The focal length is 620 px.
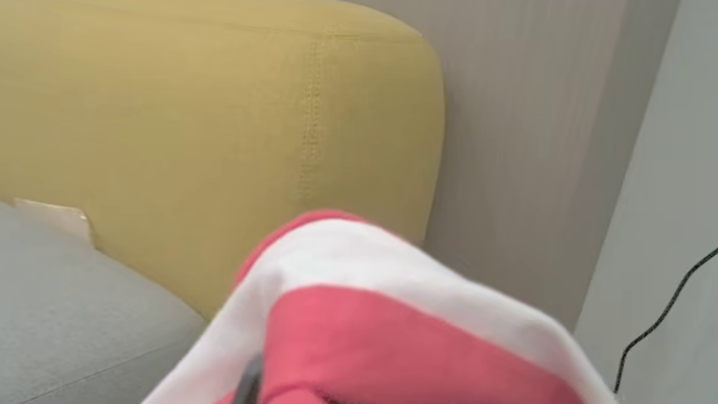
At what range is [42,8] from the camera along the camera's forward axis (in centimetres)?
94.3

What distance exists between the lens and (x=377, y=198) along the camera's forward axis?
0.753 m

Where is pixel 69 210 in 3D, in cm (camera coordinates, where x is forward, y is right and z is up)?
(91.1, -43.8, -1.0)

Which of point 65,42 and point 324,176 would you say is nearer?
point 324,176

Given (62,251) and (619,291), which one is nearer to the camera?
(62,251)

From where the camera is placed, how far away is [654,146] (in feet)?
3.233

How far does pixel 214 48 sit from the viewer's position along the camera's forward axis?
2.351ft

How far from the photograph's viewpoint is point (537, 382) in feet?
0.329

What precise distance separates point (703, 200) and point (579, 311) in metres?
0.247

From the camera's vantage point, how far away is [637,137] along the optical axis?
99.8 cm

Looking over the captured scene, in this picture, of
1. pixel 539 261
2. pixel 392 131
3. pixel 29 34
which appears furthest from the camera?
pixel 29 34

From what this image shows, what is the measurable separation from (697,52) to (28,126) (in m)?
0.992

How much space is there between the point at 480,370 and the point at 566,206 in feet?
2.491

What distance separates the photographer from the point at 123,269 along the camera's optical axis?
2.523 feet

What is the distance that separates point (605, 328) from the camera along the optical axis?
1.052 metres

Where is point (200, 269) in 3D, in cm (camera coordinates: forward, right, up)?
(75.3, -19.7, -8.3)

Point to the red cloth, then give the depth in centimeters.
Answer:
(490, 377), 9.4 centimeters

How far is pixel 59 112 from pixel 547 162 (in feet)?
2.240
